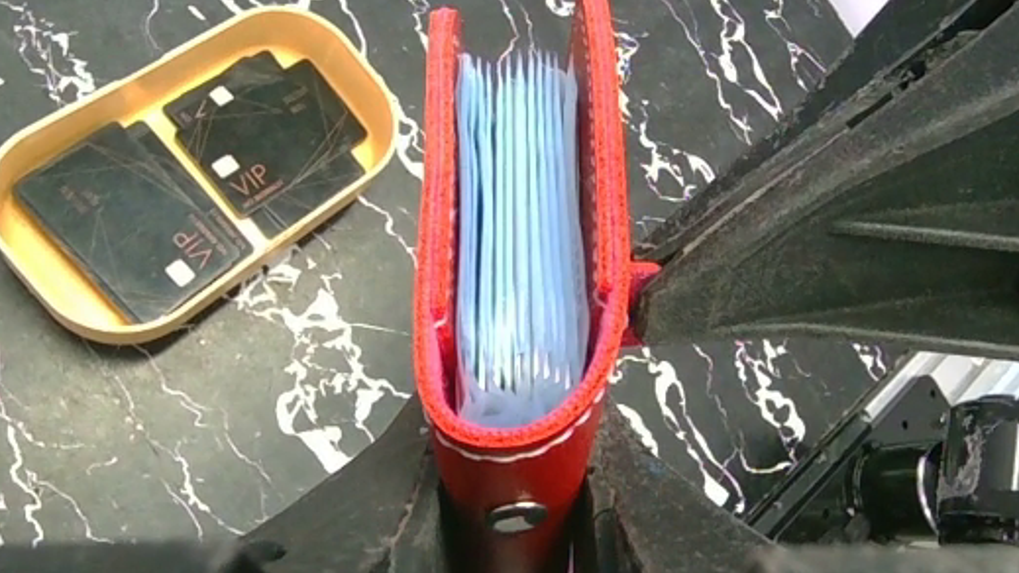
**which way does the dark card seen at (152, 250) move in the image to get to the tan tray seen at (285, 32), up or down?**
up

**Is the width of the dark card under 30 millimeters? Return a boolean.**
False

